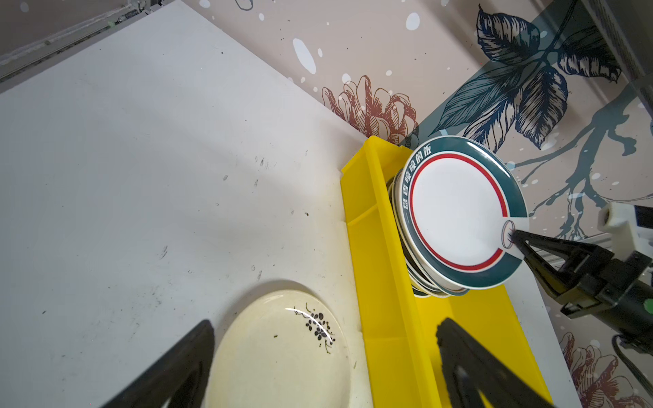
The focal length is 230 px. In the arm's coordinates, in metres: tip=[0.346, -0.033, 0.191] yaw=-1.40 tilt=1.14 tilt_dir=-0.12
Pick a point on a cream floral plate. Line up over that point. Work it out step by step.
Cream floral plate: pixel (282, 353)
Spot straight below the gripper: (224, 351)
Offset right in the image ≈ 0.062 m
Offset up in the image ≈ -0.001 m
Image right, in the arm's axes = (cos(yaw), sin(yaw)) = (cos(-1.40), sin(-1.40)) = (0.170, -0.985)
Image up, in the arm's axes = (-sin(yaw), cos(yaw)) = (0.985, 0.170)
Move = offset right × image right + offset up × image up = 0.062 × (0.170, -0.985) + (-0.001) × (0.985, 0.170) = (0.010, -0.061) m
Target = tip + move = (0.346, -0.033) + (0.010, -0.061) = (0.356, -0.094) m
Length of the move = √(0.010² + (-0.061)²) = 0.062 m
Lined up to begin with (within 0.02 m)? 0.062 ≥ 0.02, so no
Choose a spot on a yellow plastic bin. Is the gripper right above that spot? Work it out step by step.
Yellow plastic bin: pixel (374, 247)
Spot straight below the gripper: (224, 351)
Offset right in the image ≈ 0.155 m
Offset up in the image ≈ 0.109 m
Image right, in the arm's axes = (cos(yaw), sin(yaw)) = (cos(-1.40), sin(-1.40)) = (0.170, -0.985)
Image up, in the arm's axes = (-sin(yaw), cos(yaw)) = (0.985, 0.170)
Move = offset right × image right + offset up × image up = 0.155 × (0.170, -0.985) + 0.109 × (0.985, 0.170) = (0.134, -0.134) m
Target = tip + move = (0.346, -0.033) + (0.134, -0.134) = (0.480, -0.167) m
Length of the move = √(0.134² + (-0.134)²) = 0.190 m
Lined up (within 0.02 m)? 0.190 ≥ 0.02, so no
